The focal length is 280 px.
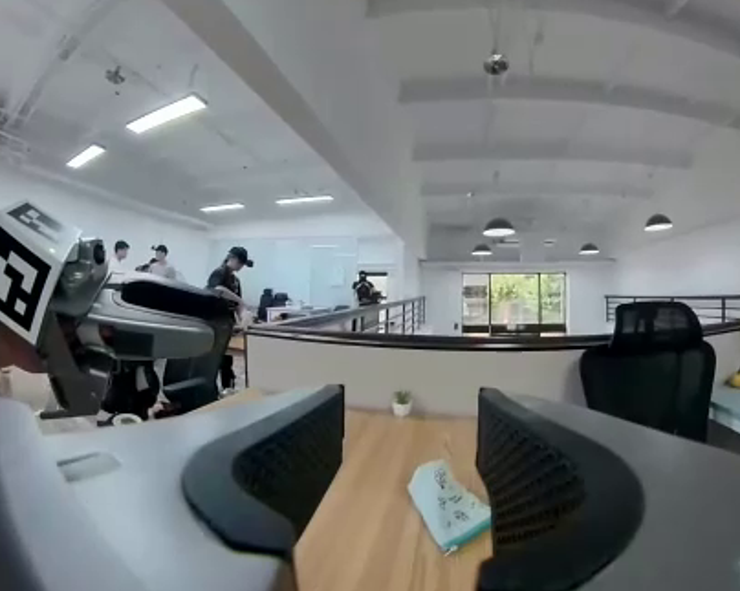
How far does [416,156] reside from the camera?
4194 millimetres

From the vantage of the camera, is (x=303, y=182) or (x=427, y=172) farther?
(x=303, y=182)

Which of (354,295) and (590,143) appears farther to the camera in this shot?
(354,295)

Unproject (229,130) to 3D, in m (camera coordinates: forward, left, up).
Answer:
(3.732, 2.283, 2.508)

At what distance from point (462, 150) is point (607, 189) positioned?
320.3cm

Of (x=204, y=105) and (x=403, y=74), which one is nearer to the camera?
(x=204, y=105)

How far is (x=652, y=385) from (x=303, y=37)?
217.8cm

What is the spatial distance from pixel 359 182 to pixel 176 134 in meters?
3.697

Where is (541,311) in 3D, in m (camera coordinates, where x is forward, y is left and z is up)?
(5.556, -3.826, -0.454)

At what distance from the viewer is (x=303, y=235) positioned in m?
6.145

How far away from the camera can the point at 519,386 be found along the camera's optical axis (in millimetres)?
878

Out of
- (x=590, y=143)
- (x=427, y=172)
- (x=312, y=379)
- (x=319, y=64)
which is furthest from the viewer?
(x=427, y=172)

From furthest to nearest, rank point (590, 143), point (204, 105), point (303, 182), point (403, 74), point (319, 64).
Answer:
point (303, 182) → point (590, 143) → point (403, 74) → point (204, 105) → point (319, 64)

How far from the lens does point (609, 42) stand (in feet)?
4.836

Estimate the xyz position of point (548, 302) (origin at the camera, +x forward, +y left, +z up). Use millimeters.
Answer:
(5512, -4007, -252)

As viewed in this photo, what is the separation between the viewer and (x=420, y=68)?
2.519m

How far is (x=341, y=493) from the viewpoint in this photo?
1.865 feet

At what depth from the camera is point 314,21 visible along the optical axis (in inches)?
45.05

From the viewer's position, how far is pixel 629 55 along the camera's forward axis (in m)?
1.517

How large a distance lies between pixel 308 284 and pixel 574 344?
5682 mm

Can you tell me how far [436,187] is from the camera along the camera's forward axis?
5.251 metres

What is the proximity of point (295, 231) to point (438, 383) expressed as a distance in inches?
229.90

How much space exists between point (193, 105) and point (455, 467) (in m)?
3.202
